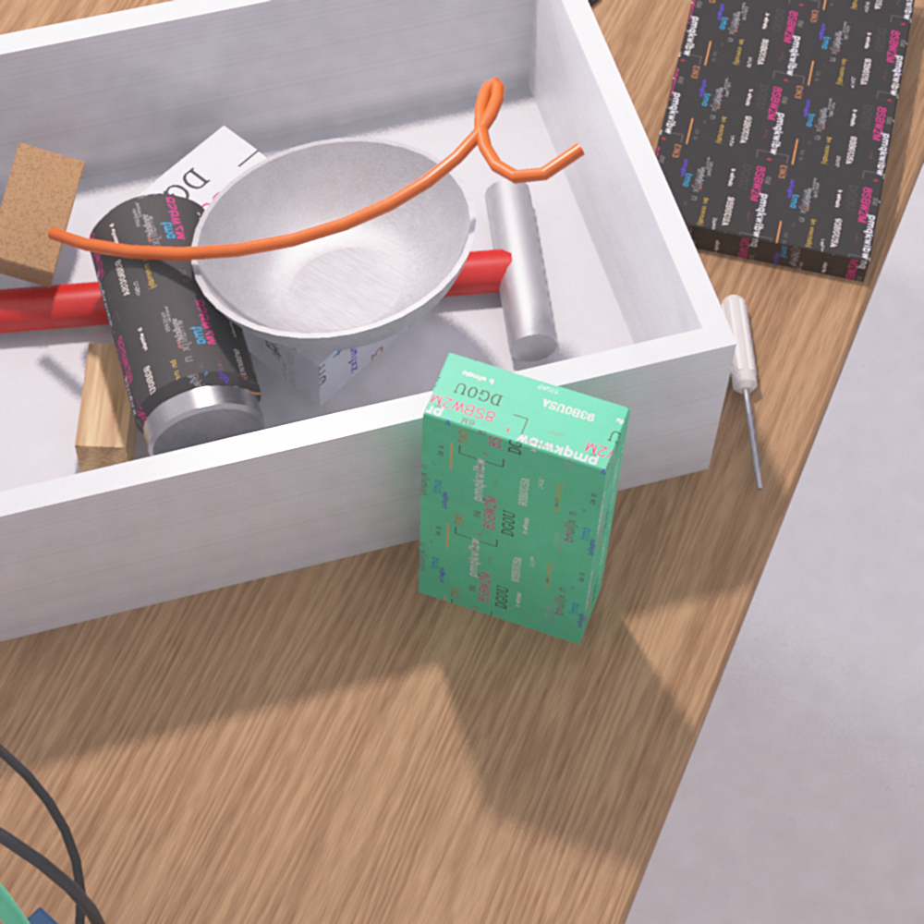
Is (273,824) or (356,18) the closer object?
(273,824)

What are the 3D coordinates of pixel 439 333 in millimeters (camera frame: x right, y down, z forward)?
(-13, -73, 1281)

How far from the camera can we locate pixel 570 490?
105.9 centimetres

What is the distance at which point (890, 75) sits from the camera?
1.37 m

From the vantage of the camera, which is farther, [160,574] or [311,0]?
[311,0]

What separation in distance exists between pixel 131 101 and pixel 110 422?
20.2 cm

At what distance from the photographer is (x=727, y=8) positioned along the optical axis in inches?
54.79

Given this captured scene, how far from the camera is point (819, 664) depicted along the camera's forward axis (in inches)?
76.14

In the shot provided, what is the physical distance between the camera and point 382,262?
3.975 feet

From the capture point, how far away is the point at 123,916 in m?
1.10

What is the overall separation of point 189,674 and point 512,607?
0.557 ft

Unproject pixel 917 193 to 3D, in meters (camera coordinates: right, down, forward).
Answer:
(0.444, -0.262, 2.208)

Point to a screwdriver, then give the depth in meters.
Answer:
(744, 369), 1.260 meters

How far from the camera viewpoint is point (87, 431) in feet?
3.95

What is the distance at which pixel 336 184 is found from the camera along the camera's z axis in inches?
48.35

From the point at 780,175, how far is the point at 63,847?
0.56 m

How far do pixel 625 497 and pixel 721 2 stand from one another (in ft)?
1.15

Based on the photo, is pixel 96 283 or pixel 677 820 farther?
pixel 677 820
